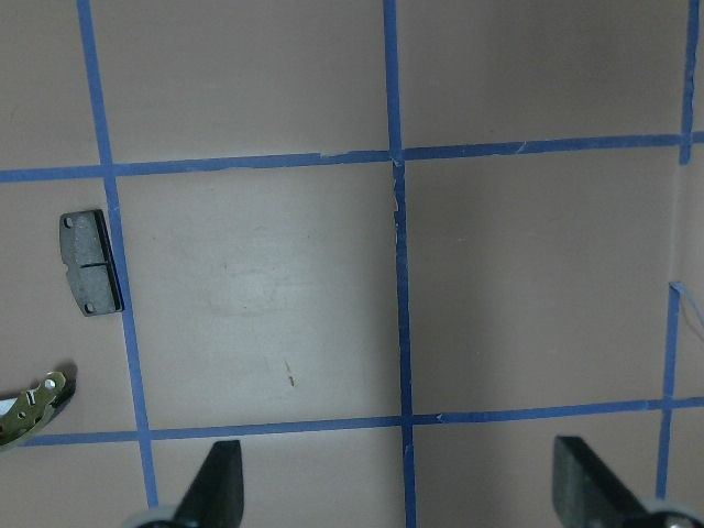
Input: Depth estimate for the point at (462, 193), please. Tell me briefly.
Output: Seen from the camera, the point at (462, 193) lies at a depth of 43.1 centimetres.
Input: Depth estimate for the point at (196, 252), please. Tell me briefly.
Output: Seen from the camera, the point at (196, 252) lies at a depth of 43.6 centimetres.
Input: Depth estimate for the point at (592, 112), please. Tell me briefly.
Output: Seen from the camera, the point at (592, 112) lies at a depth of 42.1 centimetres.
